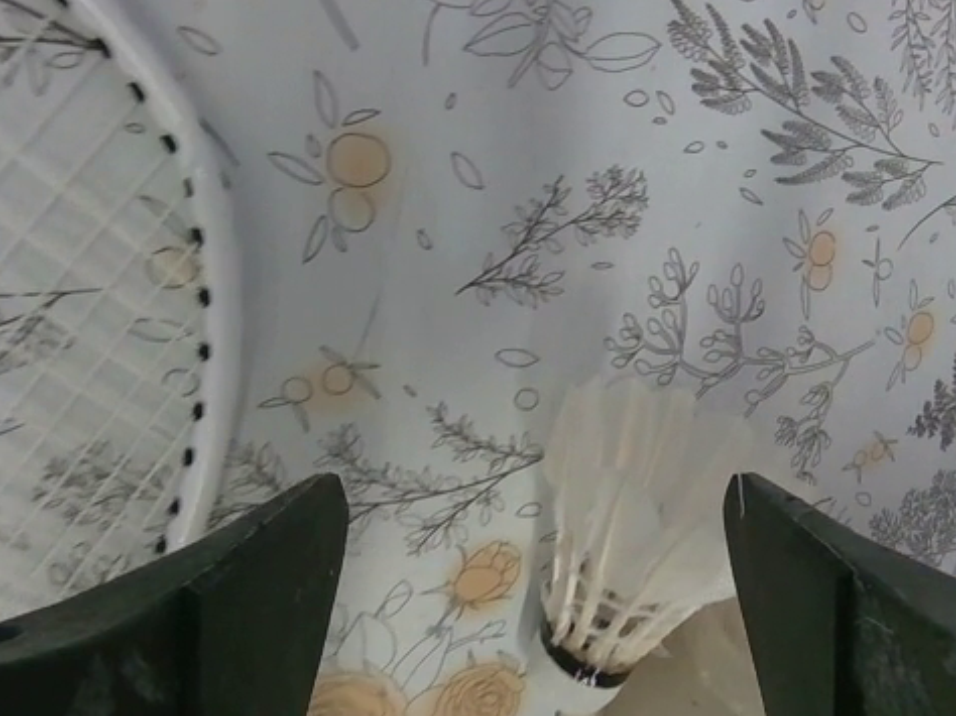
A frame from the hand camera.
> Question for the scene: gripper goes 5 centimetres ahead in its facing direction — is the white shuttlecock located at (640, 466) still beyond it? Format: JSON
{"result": false}
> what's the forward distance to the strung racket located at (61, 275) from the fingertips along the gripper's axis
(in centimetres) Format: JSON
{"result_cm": 2.6}
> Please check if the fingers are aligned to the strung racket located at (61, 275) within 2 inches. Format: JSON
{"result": false}
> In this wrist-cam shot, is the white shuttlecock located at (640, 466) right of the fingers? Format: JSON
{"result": true}
